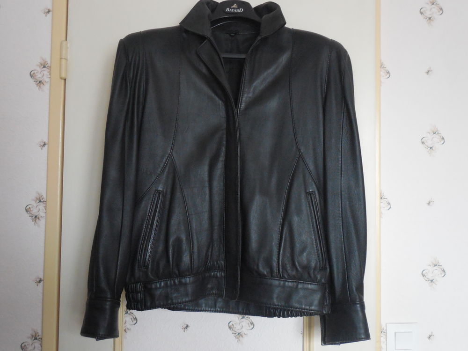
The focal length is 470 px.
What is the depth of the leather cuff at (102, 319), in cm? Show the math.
Edge pixels: (100, 297), (100, 340)
Actual span ≈ 9.4 cm
Span in the image = 340 − 297 = 43 px
Distance from the camera = focal length × actual span / span in the image = 470 × 9.4 / 43 = 102.7 cm
